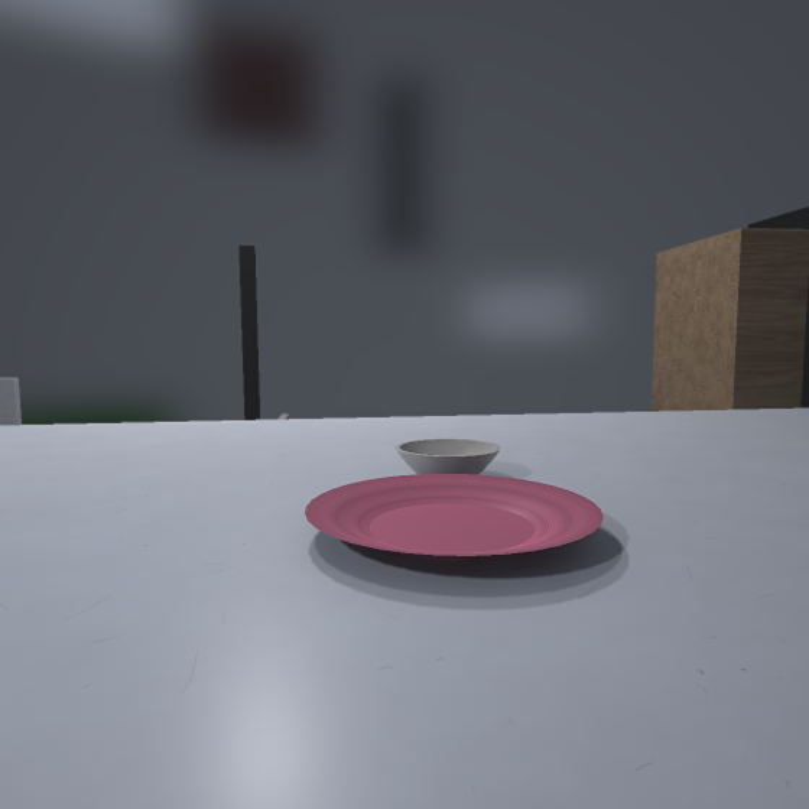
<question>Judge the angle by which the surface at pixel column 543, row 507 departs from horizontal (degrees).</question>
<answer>20</answer>
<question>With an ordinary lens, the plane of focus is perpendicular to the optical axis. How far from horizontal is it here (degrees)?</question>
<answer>85</answer>
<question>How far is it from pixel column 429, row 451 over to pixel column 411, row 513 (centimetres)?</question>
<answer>16.5</answer>
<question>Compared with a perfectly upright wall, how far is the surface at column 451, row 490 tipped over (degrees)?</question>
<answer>70</answer>
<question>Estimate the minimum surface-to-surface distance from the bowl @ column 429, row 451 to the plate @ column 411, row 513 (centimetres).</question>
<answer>1.6</answer>
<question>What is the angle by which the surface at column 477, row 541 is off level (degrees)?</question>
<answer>0</answer>
